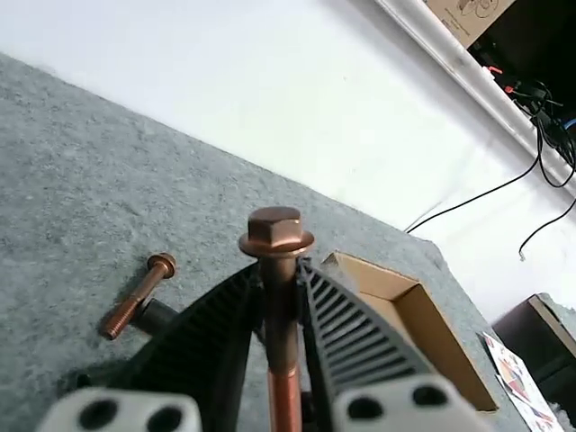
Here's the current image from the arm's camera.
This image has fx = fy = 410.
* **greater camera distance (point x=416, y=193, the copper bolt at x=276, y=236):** Point x=416, y=193.
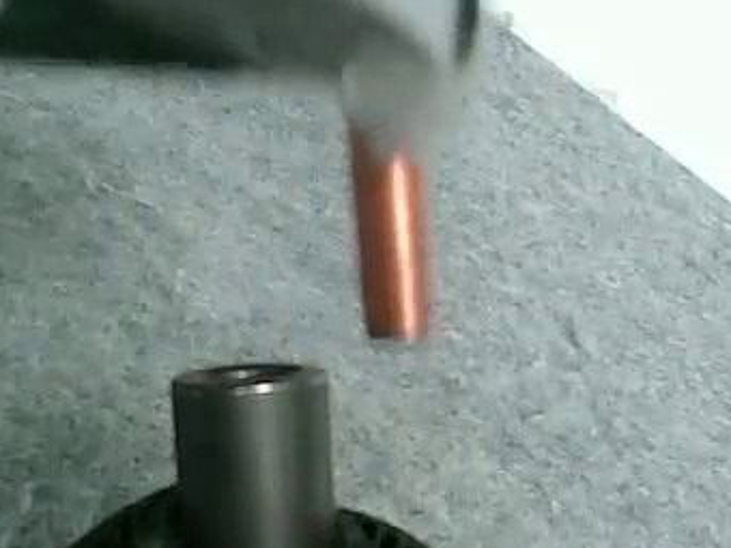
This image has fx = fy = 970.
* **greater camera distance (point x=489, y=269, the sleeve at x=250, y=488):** Point x=489, y=269.
